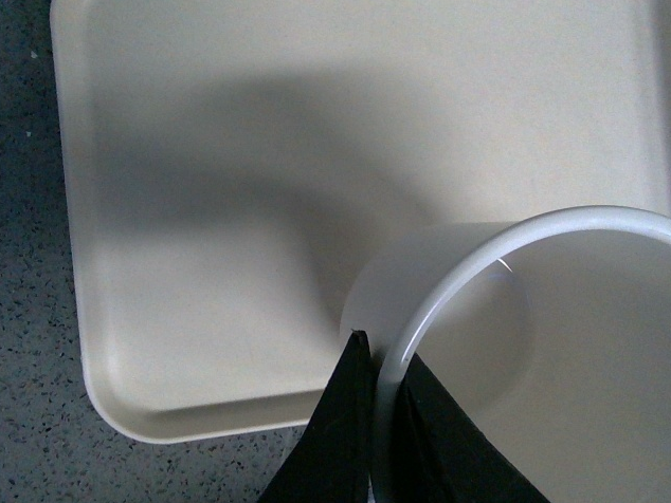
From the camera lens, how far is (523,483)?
2.36 inches

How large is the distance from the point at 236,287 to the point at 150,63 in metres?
0.10

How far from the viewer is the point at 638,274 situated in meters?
0.11

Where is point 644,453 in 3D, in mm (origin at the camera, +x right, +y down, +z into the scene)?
(84, 55, 114)

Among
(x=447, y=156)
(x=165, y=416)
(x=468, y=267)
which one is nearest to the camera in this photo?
(x=468, y=267)

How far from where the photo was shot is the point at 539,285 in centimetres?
16.1

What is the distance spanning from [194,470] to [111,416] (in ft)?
0.14

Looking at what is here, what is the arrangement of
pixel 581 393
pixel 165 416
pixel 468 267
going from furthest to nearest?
pixel 165 416 → pixel 581 393 → pixel 468 267

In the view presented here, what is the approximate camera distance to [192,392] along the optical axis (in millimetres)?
177

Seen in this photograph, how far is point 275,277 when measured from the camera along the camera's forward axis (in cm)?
18.4

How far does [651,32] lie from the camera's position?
0.22m

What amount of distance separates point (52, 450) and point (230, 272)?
0.10 m

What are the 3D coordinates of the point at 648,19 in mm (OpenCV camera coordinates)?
(160, -119, 217)

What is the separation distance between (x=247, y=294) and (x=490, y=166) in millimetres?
127

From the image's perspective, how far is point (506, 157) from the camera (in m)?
0.20

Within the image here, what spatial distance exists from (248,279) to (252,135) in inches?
2.49

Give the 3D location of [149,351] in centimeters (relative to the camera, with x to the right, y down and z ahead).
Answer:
(-7.8, 4.2, 17.6)

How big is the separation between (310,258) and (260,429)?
7.5 cm

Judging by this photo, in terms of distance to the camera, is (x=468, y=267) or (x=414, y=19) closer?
(x=468, y=267)

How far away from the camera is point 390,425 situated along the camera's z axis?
3.07 inches

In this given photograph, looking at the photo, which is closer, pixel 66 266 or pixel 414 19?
pixel 66 266

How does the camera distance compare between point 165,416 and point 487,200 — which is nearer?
point 165,416

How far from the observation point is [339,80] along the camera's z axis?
7.58 inches
